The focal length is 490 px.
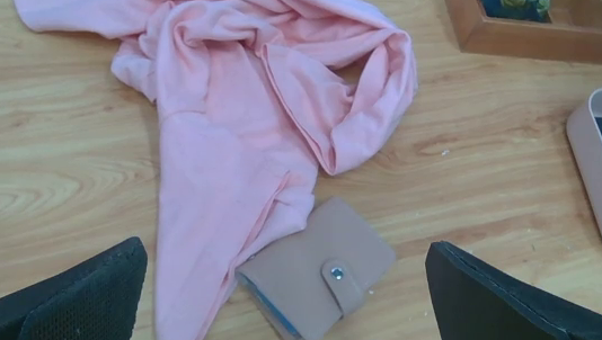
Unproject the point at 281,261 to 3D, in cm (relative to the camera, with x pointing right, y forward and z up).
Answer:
(-1.5, 37.2, -7.1)

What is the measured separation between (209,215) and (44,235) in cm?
12.6

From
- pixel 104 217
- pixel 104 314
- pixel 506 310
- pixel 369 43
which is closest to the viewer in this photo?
pixel 506 310

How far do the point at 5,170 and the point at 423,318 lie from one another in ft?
1.177

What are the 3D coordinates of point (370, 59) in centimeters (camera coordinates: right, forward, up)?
(6.5, 46.2, 10.4)

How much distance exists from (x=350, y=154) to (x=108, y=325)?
0.320m

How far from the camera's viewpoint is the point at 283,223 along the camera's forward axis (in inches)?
15.19

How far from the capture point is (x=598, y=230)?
0.475 metres

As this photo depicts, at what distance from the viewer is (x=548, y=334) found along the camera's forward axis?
0.078 meters

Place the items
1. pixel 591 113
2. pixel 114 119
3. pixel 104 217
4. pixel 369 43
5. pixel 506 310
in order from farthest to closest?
1. pixel 591 113
2. pixel 369 43
3. pixel 114 119
4. pixel 104 217
5. pixel 506 310

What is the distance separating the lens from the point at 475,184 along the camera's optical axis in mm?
472

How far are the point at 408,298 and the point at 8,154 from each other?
13.76 inches

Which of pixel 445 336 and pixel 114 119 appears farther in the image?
pixel 114 119

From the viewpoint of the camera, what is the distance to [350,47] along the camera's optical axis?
46.6 cm

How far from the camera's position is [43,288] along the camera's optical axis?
3.84 inches

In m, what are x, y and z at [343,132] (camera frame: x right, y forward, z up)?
(0.037, 0.430, 0.033)

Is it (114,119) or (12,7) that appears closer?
(114,119)

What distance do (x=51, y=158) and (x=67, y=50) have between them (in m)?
0.119

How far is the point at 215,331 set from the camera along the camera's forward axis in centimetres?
35.6

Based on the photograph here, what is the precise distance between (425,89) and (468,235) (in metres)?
0.166

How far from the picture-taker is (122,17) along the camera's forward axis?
440 millimetres

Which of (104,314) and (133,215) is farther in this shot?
(133,215)

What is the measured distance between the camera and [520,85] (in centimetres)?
55.5
